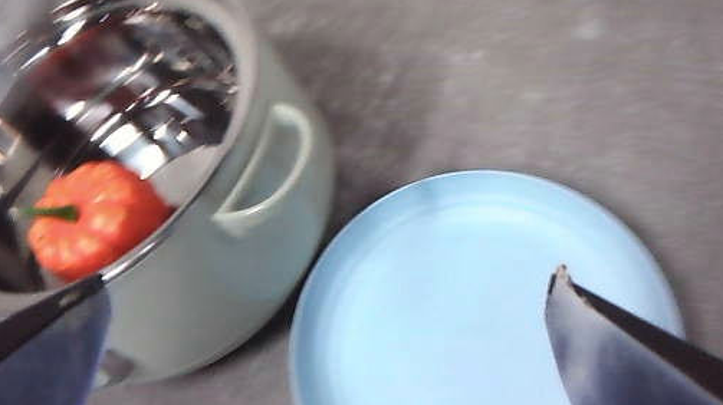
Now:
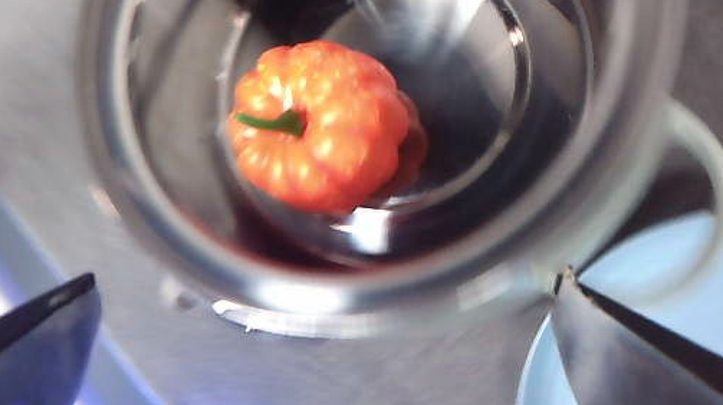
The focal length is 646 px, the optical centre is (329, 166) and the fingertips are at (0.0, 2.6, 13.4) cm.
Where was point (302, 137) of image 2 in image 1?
[79, 220]
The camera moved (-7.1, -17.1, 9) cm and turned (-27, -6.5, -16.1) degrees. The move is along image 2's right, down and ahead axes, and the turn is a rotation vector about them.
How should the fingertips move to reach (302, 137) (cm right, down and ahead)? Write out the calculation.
Same point in image 1: (79, 220)
Lens distortion: small
Without the rotation = (79, 220) rotated by (27, 6.5, 16.1) degrees = (180, -159)
Parallax in y = -159 − 137 = -296 px
Pixels from centre = -159 − 166 = -325 px
Depth = (focal length × move down − pixels from centre × move ahead) / parallax = (646 × (-17.1) − (-325) × 9) / (-296) = (-11046.6 − (-2925)) / (-296) = -8121.6 / (-296) = 27.4 cm
Right of the camera = (x − centre x) × depth / focal length = (302 − 329) × 27.4 / 646 = -1.1 cm
Down from the camera = (y − centre y) × depth / focal length = (137 − 166) × 27.4 / 646 = -1.2 cm
Offset = (right, down, depth) − fingertips = (-1.1, -1.2, 27.4) − (0.0, 2.6, 13.4) = (-1.1, -3.8, 14.0) cm
Would the fingertips close on that exact spot? no
